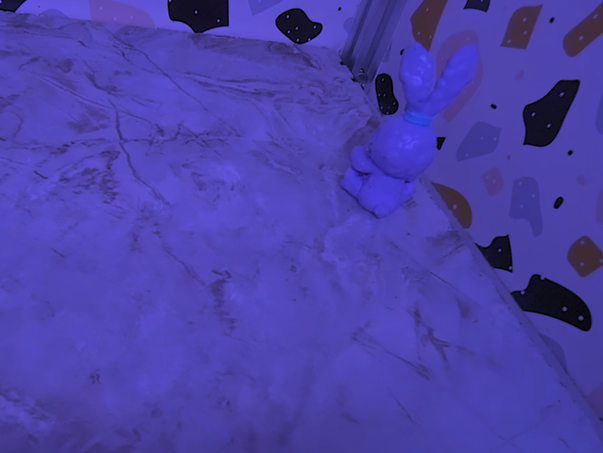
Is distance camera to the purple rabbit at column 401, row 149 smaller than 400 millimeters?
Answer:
yes
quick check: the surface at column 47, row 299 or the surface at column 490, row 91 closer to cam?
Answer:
surface at column 47, row 299
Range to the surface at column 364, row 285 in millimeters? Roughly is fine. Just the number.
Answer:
255
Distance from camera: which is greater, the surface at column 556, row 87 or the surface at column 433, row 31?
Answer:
surface at column 433, row 31
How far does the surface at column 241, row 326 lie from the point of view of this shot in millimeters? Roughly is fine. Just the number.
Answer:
209
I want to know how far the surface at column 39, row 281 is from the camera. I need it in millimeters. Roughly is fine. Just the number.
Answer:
188
